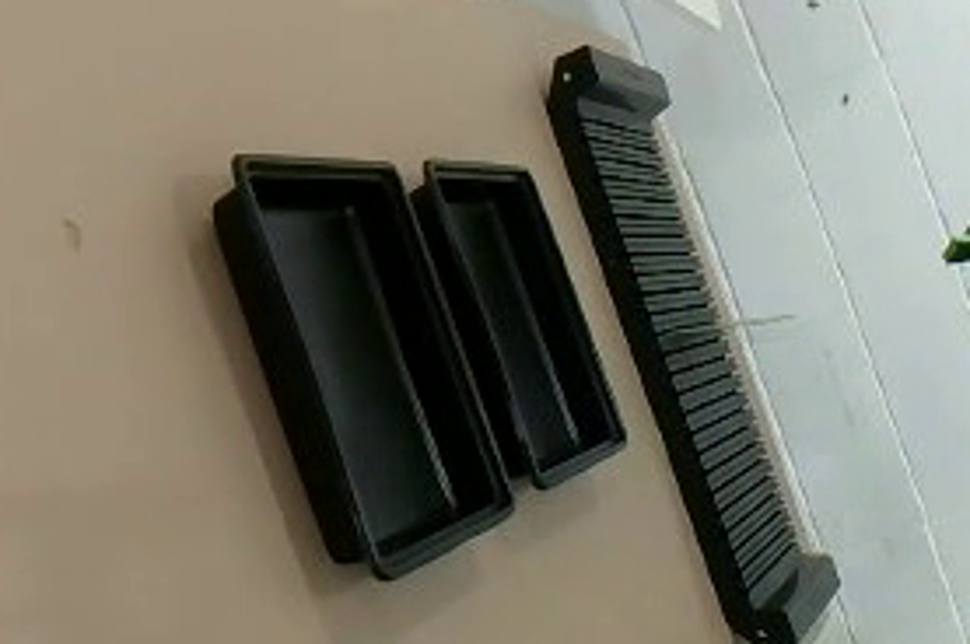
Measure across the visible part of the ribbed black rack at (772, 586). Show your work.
Real span ≈ 47.1 cm
Edge pixels: (588, 50), (796, 640)
Span in the image = sqrt((796 - 588)^2 + (640 - 50)^2) = 626 px
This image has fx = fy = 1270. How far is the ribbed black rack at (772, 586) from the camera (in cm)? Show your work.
Depth = focal length * real span / span in the image = 1270 * 47.1 / 626 = 95.6 cm
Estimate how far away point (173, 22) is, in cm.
51.9
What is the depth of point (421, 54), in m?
0.747
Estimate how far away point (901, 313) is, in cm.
205.1
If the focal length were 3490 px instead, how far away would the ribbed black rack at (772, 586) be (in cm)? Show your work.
Depth = focal length * real span / span in the image = 3490 * 47.1 / 626 = 262.6 cm
